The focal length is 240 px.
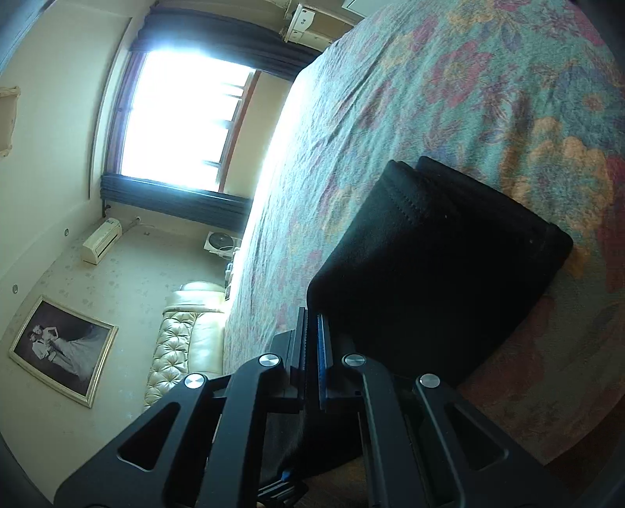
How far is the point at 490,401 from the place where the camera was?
0.257ft

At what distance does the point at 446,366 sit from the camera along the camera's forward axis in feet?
0.34

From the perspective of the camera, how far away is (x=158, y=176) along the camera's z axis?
2.95 metres

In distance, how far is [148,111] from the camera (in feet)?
7.96

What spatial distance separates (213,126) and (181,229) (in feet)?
5.18

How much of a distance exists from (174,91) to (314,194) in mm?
3510

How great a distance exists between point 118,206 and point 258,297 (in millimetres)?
3743

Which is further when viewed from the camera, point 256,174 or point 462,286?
point 256,174

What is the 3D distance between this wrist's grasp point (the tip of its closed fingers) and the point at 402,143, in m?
0.17

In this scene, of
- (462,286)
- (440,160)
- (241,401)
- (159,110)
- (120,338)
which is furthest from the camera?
(159,110)

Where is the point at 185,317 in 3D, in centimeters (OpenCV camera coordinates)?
(-110.1, 55.7, 181.2)

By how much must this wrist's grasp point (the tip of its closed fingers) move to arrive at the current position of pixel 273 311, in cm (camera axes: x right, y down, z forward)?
(-8.6, 8.9, 36.7)

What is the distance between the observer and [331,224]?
0.30 metres

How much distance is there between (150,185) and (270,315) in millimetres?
3288

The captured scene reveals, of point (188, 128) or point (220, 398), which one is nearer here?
point (220, 398)

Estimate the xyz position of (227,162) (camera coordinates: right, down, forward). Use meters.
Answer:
(-1.191, -1.250, 3.035)

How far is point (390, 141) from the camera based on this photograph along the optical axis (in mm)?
210

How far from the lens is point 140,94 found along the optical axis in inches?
88.12

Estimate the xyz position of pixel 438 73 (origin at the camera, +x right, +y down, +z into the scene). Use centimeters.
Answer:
(10.9, -15.5, 14.4)

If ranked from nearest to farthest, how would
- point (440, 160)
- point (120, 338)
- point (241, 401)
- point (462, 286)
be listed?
point (241, 401) < point (462, 286) < point (440, 160) < point (120, 338)

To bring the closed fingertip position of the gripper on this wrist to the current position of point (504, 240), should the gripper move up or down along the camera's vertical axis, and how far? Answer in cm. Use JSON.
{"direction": "up", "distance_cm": 4.2}

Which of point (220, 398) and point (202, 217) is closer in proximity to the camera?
point (220, 398)

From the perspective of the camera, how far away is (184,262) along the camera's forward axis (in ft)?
9.14

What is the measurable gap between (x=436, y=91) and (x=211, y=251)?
10.097 ft

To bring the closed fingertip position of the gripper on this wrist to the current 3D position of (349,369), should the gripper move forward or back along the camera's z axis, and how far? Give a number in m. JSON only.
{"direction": "back", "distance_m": 0.054}

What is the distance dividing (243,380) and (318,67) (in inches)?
37.07

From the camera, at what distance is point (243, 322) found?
903 millimetres
